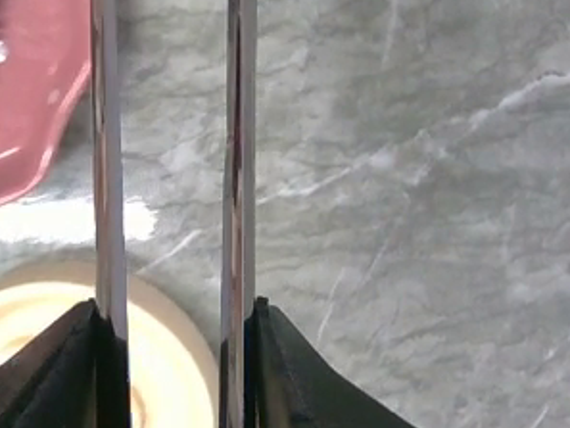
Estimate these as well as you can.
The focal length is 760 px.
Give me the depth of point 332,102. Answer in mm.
268 millimeters

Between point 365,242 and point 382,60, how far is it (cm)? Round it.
7 centimeters

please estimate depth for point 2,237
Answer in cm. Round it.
29 centimeters

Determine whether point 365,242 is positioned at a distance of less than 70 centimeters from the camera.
Yes

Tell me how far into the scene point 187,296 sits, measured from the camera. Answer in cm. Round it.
29 centimeters

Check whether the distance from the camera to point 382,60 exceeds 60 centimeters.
No

